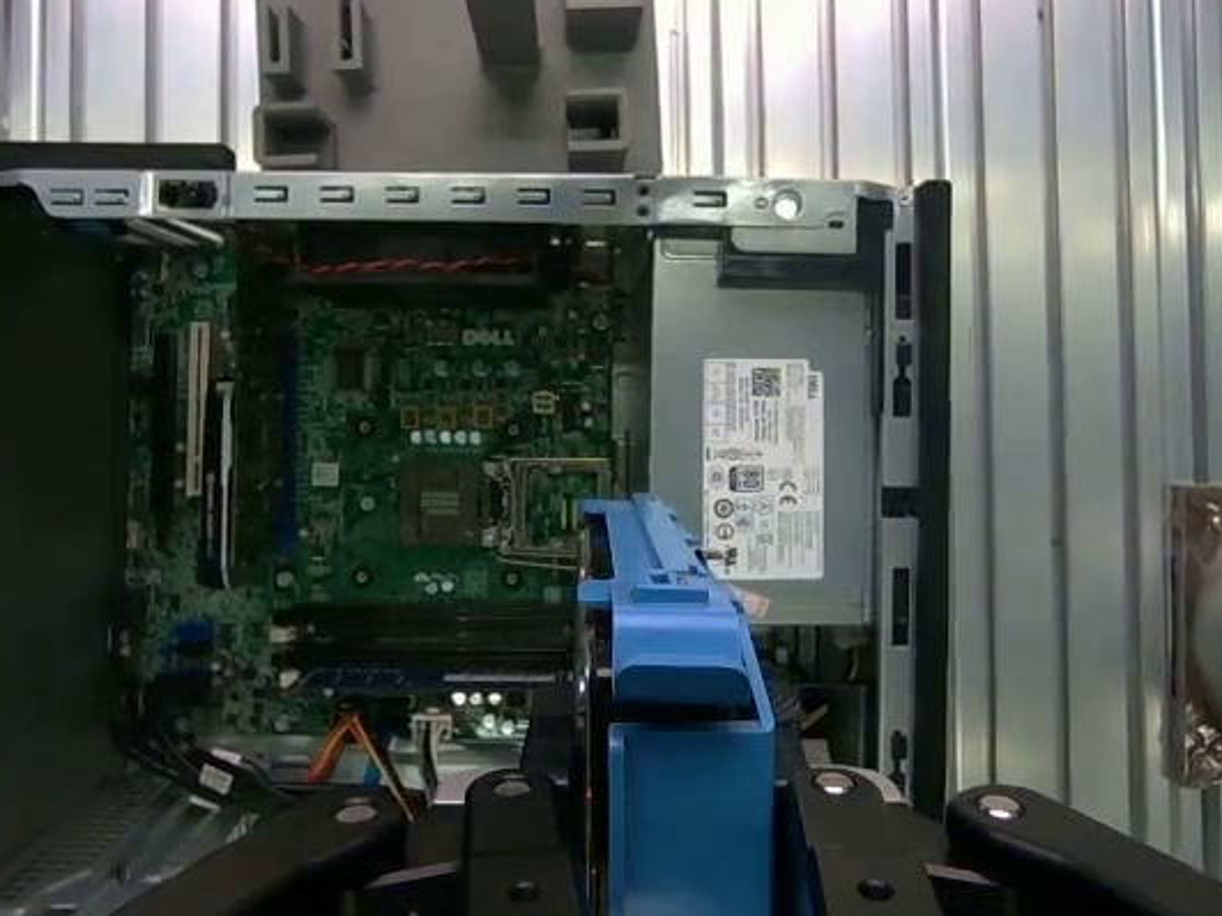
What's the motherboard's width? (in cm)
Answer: About 23.8 cm.
